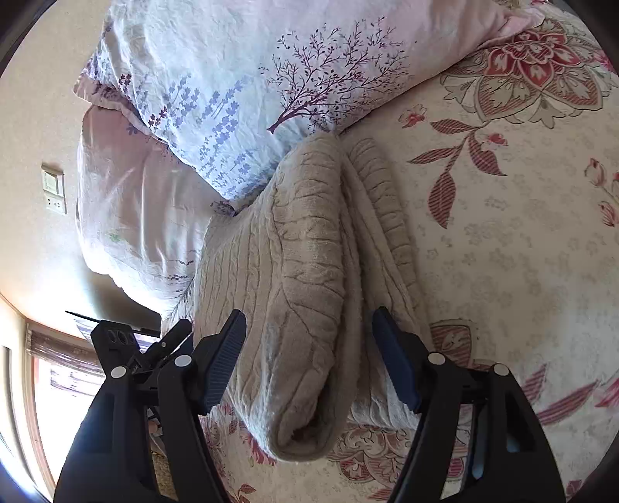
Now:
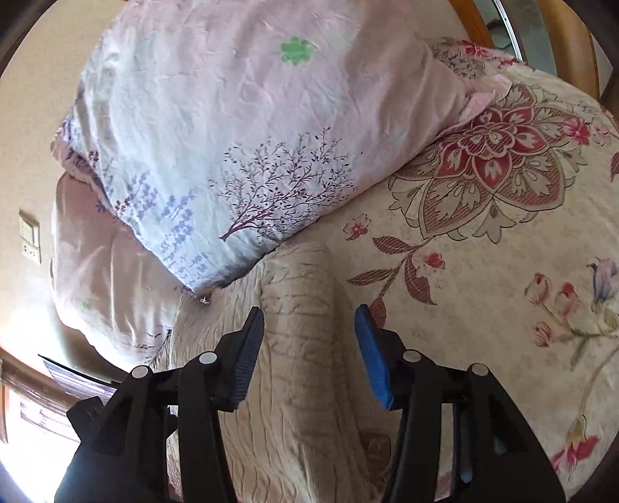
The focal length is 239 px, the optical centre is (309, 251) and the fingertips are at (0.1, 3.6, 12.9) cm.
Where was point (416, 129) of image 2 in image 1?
[463, 32]
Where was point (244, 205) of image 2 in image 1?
[296, 90]
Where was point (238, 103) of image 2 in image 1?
out of view
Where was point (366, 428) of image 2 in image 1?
[440, 320]
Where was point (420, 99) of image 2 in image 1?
[465, 7]
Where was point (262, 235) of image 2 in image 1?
[313, 124]
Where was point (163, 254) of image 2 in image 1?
[201, 162]
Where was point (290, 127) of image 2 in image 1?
[346, 15]
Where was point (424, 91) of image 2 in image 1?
[467, 3]
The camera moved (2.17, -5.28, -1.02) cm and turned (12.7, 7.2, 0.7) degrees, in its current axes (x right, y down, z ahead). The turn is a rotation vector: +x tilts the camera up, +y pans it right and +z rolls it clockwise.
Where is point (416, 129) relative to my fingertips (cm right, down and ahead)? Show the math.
Match in image 1: (463, 32)
Lens distortion: too large to triangulate
Depth by eye ~ 15.2 cm
Right of the camera ~ 8.1 cm
Down from the camera ~ -9.3 cm
From the fingertips = (right, down, depth) - fingertips = (8.1, -9.3, 15.2) - (0.1, 3.6, 12.9) = (8.0, -12.9, 2.3) cm
Is that point where the fingertips would close? no
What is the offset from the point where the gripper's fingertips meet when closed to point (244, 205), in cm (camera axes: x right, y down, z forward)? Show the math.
Match in image 1: (296, 90)
Lens distortion: too large to triangulate
Depth by eye ~ 19.6 cm
Right of the camera ~ -5.5 cm
Down from the camera ~ -3.9 cm
From the fingertips = (right, down, depth) - fingertips = (-5.5, -3.9, 19.6) - (0.1, 3.6, 12.9) = (-5.6, -7.5, 6.7) cm
Is that point where the fingertips would close? no
